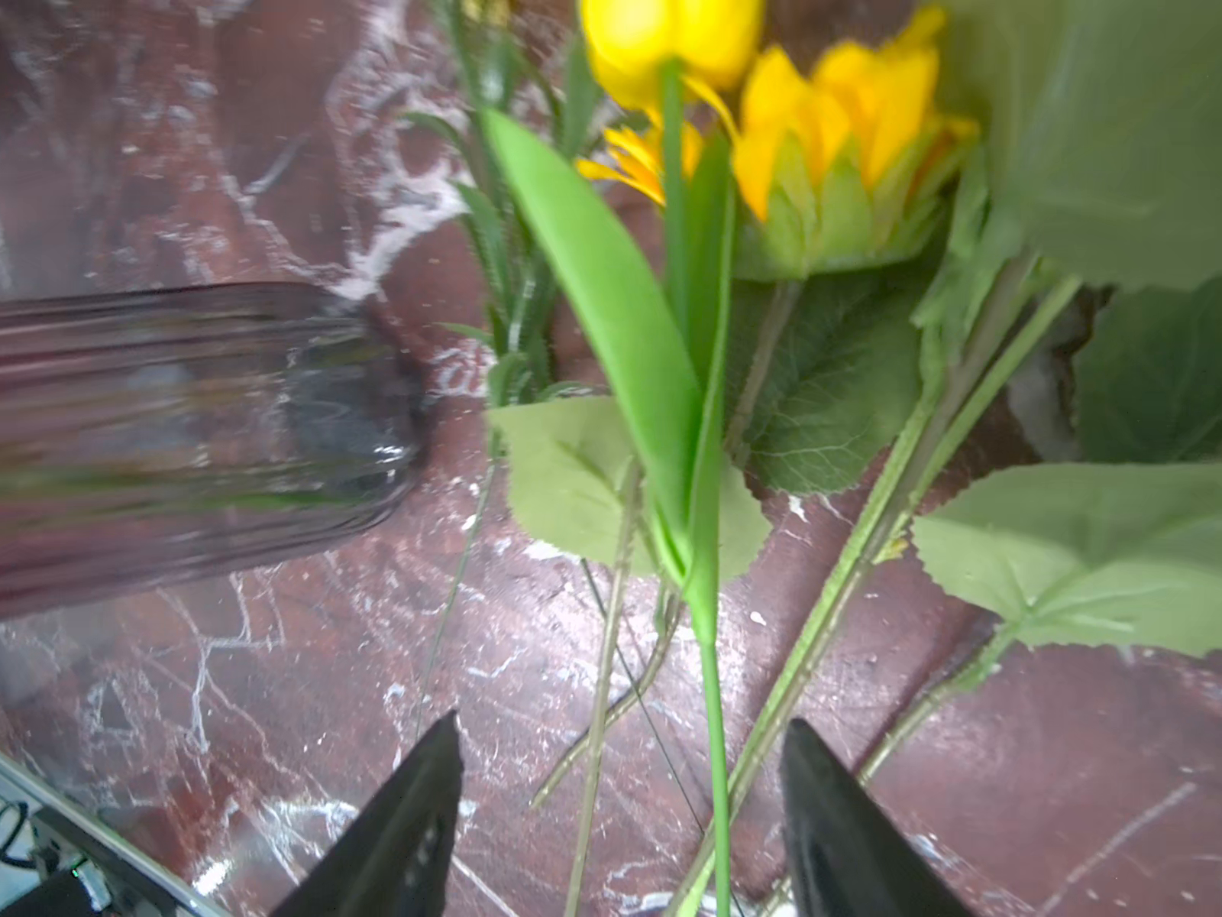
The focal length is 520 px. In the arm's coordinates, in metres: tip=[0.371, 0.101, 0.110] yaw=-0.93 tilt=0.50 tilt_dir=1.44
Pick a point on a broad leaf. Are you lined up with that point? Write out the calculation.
Broad leaf: at (1186, 361)
Spot straight below the gripper: (717, 571)
Gap right in the image ≈ 0.107 m
Gap up in the image ≈ 0.068 m
Image right, in the arm's axes = (cos(yaw), sin(yaw)) = (cos(-0.93), sin(-0.93)) = (0.598, -0.802)
Image up, in the arm's axes = (-sin(yaw), cos(yaw)) = (0.802, 0.598)
Move = gap right × image right + gap up × image up = 0.107 × (0.598, -0.802) + 0.068 × (0.802, 0.598) = (0.119, -0.045) m
Target = tip + move = (0.371, 0.101) + (0.119, -0.045) = (0.490, 0.056) m
Distance to move = √(0.119² + (-0.045)²) = 0.127 m
Lined up (within 0.02 m)? 0.127 ≥ 0.02, so no
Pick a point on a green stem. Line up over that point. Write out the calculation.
Green stem: at (625, 536)
Spot straight below the gripper: (717, 571)
Gap right in the image ≈ -0.023 m
Gap up in the image ≈ 0.018 m
Image right, in the arm's axes = (cos(yaw), sin(yaw)) = (cos(-0.93), sin(-0.93)) = (0.598, -0.802)
Image up, in the arm's axes = (-sin(yaw), cos(yaw)) = (0.802, 0.598)
Move = gap right × image right + gap up × image up = -0.023 × (0.598, -0.802) + 0.018 × (0.802, 0.598) = (0.001, 0.029) m
Target = tip + move = (0.371, 0.101) + (0.001, 0.029) = (0.372, 0.130) m
Distance to move = √(0.001² + 0.029²) = 0.029 m
Lined up before moving (within 0.02 m)? 0.029 ≥ 0.02, so no
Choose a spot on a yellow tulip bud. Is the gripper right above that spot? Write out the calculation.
Yellow tulip bud: at (641, 33)
Spot straight below the gripper: (717, 571)
Gap right in the image ≈ -0.002 m
Gap up in the image ≈ 0.121 m
Image right, in the arm's axes = (cos(yaw), sin(yaw)) = (cos(-0.93), sin(-0.93)) = (0.598, -0.802)
Image up, in the arm's axes = (-sin(yaw), cos(yaw)) = (0.802, 0.598)
Move = gap right × image right + gap up × image up = -0.002 × (0.598, -0.802) + 0.121 × (0.802, 0.598) = (0.096, 0.074) m
Target = tip + move = (0.371, 0.101) + (0.096, 0.074) = (0.467, 0.175) m
Distance to move = √(0.096² + 0.074²) = 0.121 m
Lined up (within 0.02 m)? 0.121 ≥ 0.02, so no
